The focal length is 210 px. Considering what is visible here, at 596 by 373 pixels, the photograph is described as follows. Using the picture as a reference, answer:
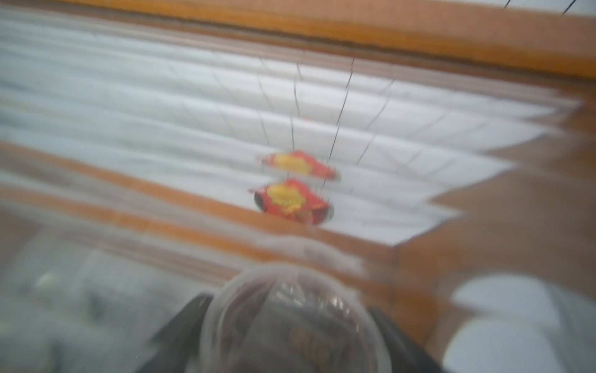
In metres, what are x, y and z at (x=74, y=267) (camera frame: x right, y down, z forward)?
(-0.312, 0.108, 0.300)

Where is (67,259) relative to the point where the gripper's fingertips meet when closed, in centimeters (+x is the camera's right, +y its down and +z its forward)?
(-33.0, 4.9, 21.1)

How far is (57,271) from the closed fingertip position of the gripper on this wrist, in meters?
0.39

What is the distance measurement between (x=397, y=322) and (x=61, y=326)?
1.383 ft

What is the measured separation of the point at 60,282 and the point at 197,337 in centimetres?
36.8

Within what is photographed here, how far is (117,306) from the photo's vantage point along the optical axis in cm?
27.1

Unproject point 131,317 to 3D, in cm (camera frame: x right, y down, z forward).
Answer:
(-20.3, 15.5, 26.5)

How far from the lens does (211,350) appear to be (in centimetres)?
7.4

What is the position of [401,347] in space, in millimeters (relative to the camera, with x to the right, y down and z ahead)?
(34, 46, 64)

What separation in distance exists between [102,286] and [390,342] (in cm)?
37.2

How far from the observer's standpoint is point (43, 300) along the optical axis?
0.895ft

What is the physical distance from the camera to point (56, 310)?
26.6cm

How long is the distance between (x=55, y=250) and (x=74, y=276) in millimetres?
63

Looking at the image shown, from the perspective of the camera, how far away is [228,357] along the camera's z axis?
7.5 cm

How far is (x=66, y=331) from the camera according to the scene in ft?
0.83

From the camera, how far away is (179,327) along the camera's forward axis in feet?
0.23

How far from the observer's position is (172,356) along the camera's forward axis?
0.06m

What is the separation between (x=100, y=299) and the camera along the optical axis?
276 mm
